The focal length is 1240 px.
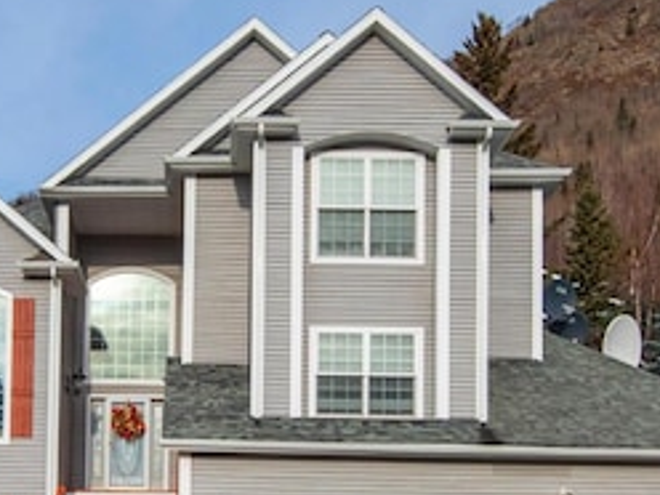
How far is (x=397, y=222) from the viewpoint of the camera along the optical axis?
59.7ft

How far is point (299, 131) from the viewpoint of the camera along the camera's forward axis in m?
18.0

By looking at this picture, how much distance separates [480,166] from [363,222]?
1872 millimetres

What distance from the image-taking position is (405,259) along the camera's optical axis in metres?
18.1

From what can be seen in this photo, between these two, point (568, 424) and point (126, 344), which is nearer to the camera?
point (568, 424)

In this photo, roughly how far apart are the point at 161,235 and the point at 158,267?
0.61 m

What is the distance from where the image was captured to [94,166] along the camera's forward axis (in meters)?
21.0

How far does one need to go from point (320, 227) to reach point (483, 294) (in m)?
2.51

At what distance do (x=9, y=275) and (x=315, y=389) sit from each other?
17.0 feet

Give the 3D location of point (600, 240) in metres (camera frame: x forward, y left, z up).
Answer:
(40.30, -8.57, 0.17)

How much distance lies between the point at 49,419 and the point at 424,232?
20.5ft

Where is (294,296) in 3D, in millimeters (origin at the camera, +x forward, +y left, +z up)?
(17726, 518, -706)

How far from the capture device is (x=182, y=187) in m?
19.6

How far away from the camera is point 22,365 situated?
18.6 meters

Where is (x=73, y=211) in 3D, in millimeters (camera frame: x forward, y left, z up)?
(20437, 4247, 593)

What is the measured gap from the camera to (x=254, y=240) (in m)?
17.9

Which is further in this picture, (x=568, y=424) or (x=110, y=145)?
(x=110, y=145)

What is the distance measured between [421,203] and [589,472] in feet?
14.8

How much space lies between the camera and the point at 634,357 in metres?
22.1

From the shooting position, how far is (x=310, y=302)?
17826 millimetres
